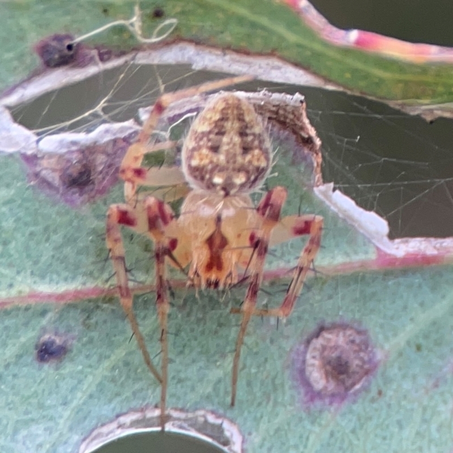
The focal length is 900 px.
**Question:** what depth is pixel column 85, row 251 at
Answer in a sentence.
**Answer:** The depth of pixel column 85, row 251 is 34mm.

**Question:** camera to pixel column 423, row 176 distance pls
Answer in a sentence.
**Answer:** Along the camera's viewing axis, pixel column 423, row 176 is 36mm out.

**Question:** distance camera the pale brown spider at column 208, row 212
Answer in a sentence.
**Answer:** Seen from the camera, the pale brown spider at column 208, row 212 lies at a depth of 33mm.

